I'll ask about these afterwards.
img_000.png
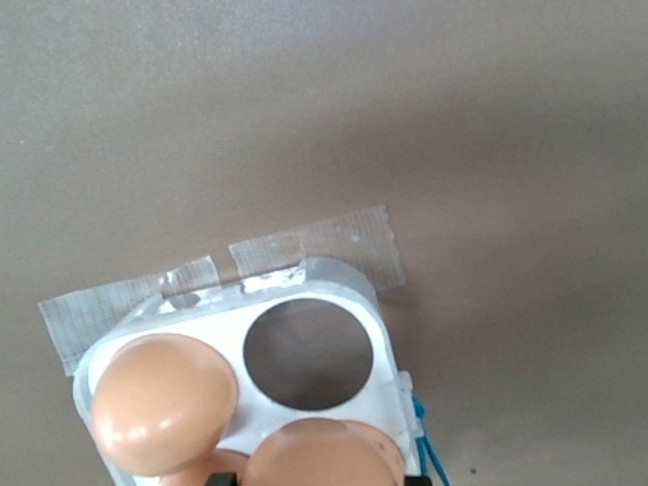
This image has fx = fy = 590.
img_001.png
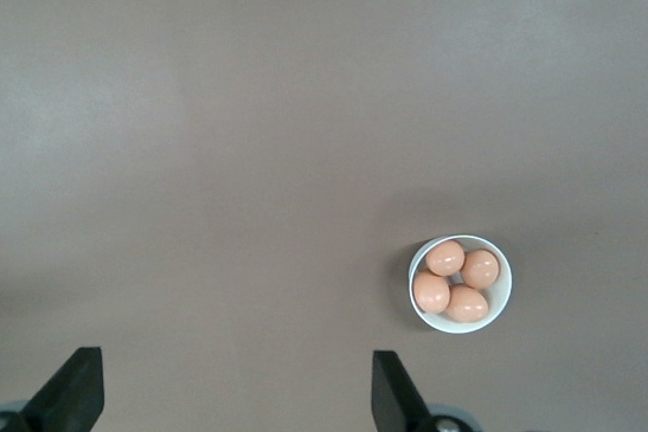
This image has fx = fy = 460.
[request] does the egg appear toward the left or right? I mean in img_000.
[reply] left
